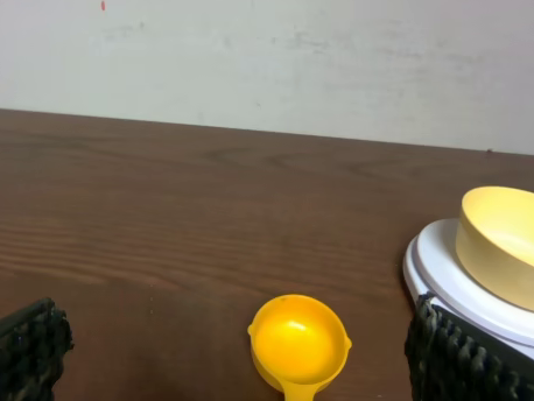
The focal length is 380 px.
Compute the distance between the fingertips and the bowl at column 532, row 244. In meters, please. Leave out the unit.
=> 0.355
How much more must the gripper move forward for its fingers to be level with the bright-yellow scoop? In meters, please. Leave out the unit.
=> 0.125
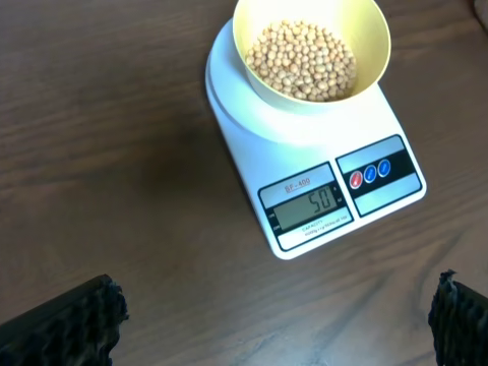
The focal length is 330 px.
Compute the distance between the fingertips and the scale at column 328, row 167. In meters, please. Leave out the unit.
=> 0.196
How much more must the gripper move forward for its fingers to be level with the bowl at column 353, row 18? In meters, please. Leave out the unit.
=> 0.235
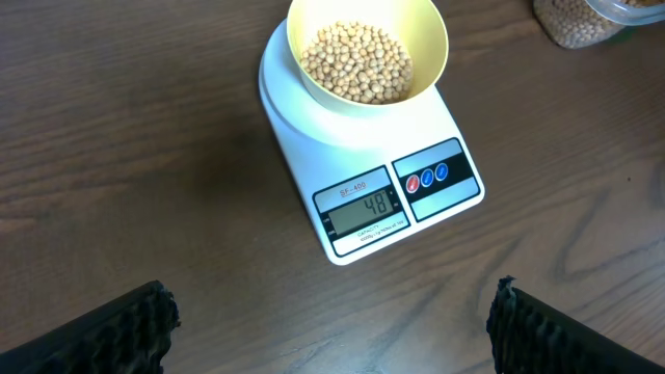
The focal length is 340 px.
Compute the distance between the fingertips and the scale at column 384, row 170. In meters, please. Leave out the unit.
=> 0.196
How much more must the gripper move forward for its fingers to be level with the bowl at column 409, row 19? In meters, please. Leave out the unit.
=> 0.235
